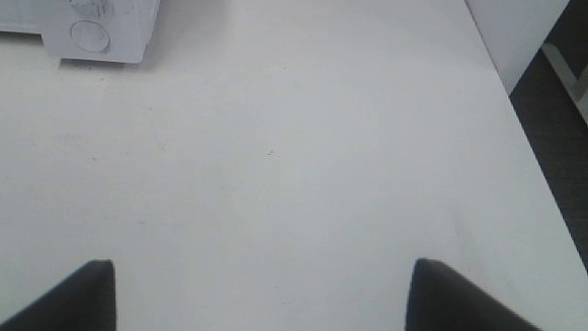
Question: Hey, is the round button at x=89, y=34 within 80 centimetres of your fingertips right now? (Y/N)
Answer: Y

